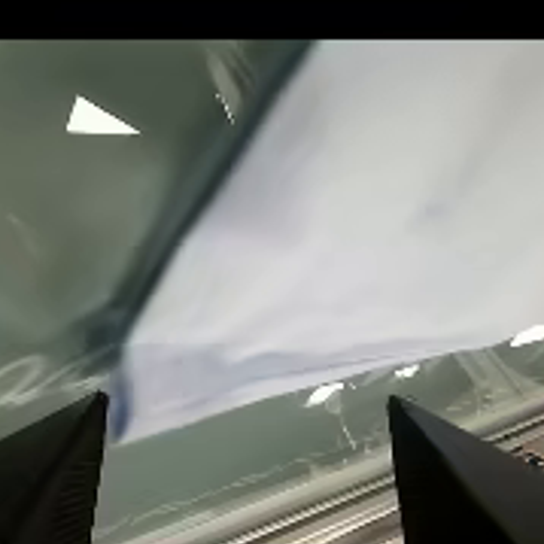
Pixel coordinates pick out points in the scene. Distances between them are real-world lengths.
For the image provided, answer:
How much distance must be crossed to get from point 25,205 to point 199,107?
3.4 centimetres

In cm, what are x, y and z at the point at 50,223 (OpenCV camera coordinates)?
(-4.0, -0.9, 13.0)

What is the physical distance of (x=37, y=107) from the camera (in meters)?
0.11

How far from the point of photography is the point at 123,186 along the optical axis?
0.435ft

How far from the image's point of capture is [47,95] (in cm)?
11.1

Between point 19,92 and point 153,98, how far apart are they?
0.02 metres

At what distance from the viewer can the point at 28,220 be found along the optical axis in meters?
0.13

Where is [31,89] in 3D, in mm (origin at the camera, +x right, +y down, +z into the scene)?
(-36, -27, 109)

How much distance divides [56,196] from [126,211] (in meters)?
0.01

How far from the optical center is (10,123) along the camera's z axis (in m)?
0.11

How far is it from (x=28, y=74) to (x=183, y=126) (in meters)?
0.03

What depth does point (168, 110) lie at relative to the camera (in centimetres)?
12.5

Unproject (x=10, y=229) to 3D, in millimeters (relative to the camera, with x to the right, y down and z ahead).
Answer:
(-46, -7, 127)

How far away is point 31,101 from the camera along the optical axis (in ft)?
0.36

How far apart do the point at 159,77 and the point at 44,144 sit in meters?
0.02

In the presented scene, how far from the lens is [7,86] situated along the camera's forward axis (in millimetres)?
107

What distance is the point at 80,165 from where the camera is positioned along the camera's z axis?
4.88 inches
